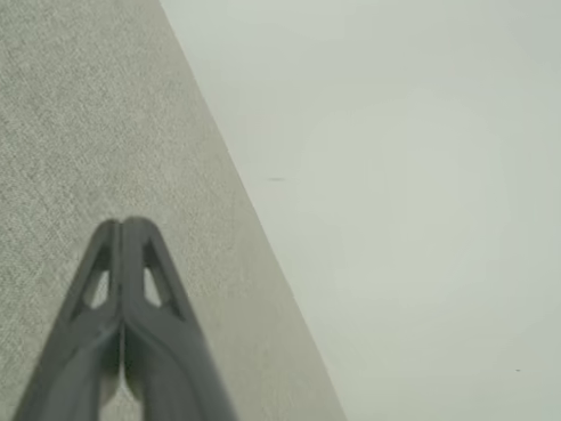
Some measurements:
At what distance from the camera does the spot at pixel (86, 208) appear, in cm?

around 24 centimetres

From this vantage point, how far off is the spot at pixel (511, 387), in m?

around 0.82 metres

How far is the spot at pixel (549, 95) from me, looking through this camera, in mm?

around 641 millimetres

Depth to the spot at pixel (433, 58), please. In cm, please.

around 63 centimetres

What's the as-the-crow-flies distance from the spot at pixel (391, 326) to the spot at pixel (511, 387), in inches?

around 7 inches

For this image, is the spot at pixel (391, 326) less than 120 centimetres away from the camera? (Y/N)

Y

